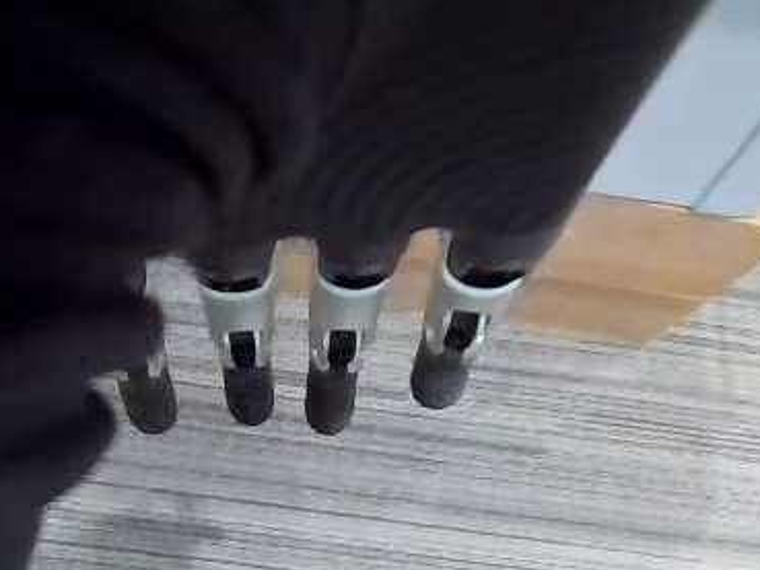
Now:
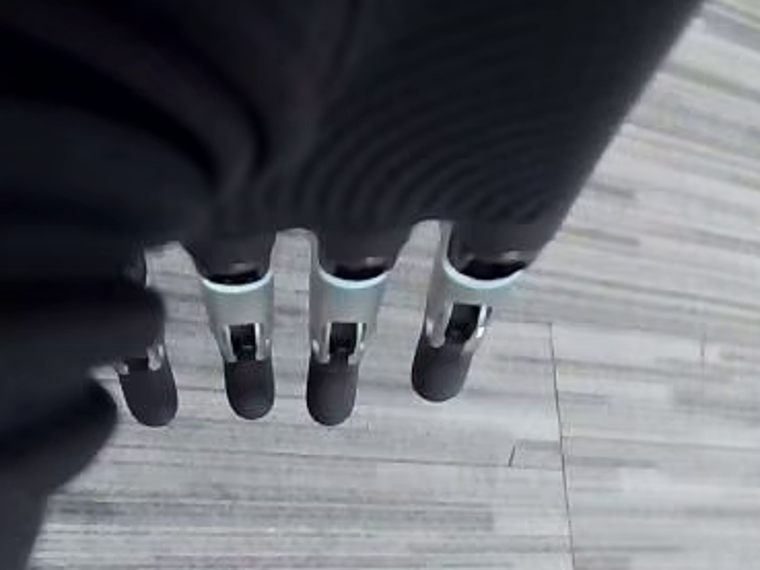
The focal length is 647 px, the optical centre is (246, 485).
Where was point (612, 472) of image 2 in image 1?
out of view
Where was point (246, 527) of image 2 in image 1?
out of view
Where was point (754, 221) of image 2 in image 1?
out of view
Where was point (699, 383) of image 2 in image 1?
out of view
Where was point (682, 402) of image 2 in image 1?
out of view
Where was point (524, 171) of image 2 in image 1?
on the gripper
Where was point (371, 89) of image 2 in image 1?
on the gripper
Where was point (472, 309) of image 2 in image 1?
on the gripper
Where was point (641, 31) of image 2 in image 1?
on the gripper
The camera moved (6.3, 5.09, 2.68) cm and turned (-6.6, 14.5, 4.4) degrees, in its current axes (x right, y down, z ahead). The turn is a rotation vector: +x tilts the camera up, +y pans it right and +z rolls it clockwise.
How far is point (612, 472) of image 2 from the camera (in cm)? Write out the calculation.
In image 1: out of view, so can't triangulate
Estimated depth: about 74.6 cm
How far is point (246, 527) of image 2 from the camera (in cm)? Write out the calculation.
In image 1: out of view, so can't triangulate
Estimated depth: about 62.4 cm
